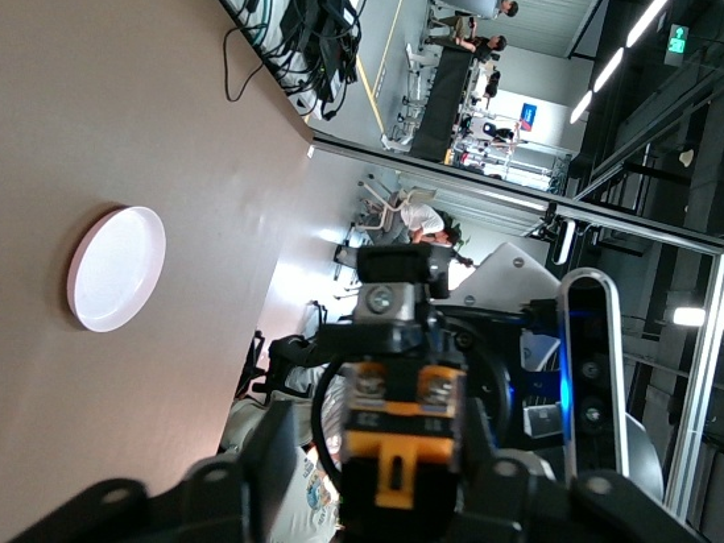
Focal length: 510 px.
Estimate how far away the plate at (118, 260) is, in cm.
70.6
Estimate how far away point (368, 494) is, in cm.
13.2
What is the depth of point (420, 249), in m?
0.171
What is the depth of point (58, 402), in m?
0.701
